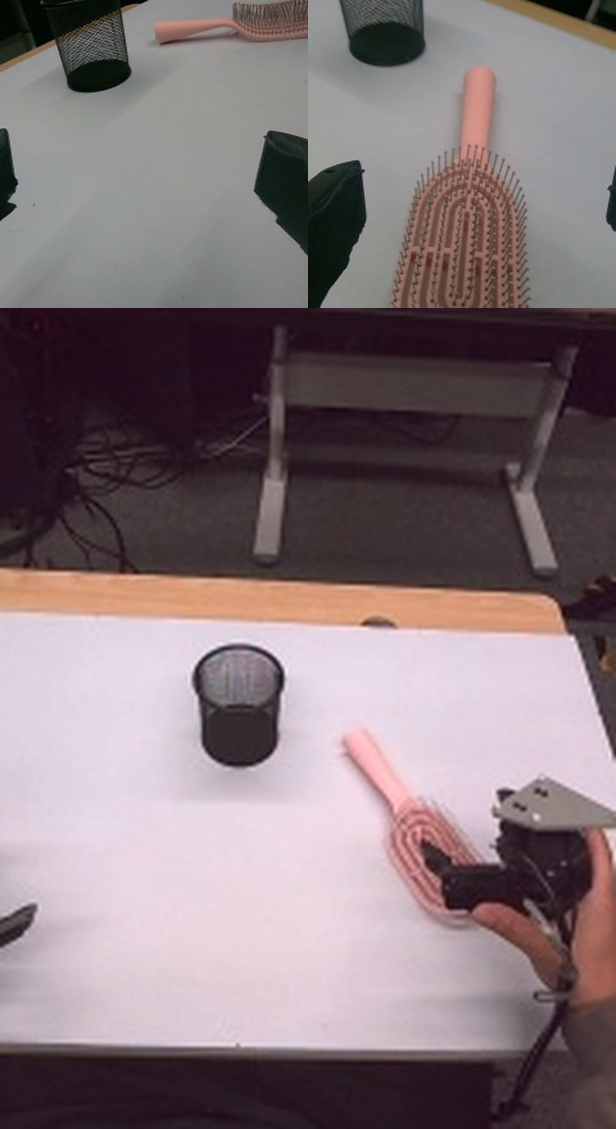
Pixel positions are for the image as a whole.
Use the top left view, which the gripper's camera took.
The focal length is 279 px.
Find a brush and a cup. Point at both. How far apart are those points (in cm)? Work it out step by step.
Brush: at (261, 17), depth ≈ 36.1 cm
Cup: at (92, 44), depth ≈ 30.3 cm
Offset across the image ≈ 22.3 cm
Depth offset = 36.1 - 30.3 = 5.8 cm
Distance = sqrt(offset across the image^2 + depth offset^2) = sqrt(22.3^2 + 5.8^2) = 23.0 cm
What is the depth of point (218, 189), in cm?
18.2
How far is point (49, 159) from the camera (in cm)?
23.9
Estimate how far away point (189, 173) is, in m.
0.20
